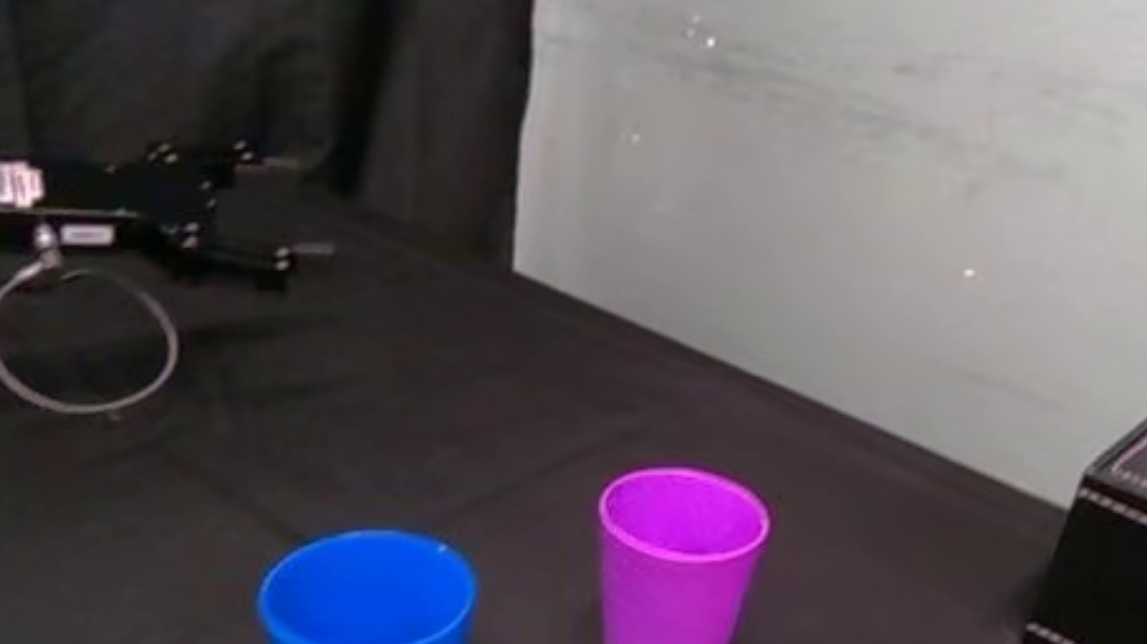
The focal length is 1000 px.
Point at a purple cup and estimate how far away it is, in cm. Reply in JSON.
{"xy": [680, 529], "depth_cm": 40.9}
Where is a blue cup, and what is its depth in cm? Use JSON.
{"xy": [365, 607], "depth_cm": 34.2}
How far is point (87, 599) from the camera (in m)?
0.405
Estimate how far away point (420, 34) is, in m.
0.968
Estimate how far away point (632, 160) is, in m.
1.061
